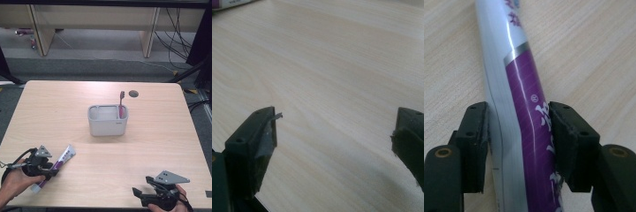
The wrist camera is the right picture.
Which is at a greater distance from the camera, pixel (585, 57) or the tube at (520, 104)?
pixel (585, 57)
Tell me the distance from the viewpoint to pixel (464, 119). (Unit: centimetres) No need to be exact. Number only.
8
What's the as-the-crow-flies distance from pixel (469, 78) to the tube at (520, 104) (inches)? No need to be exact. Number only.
2
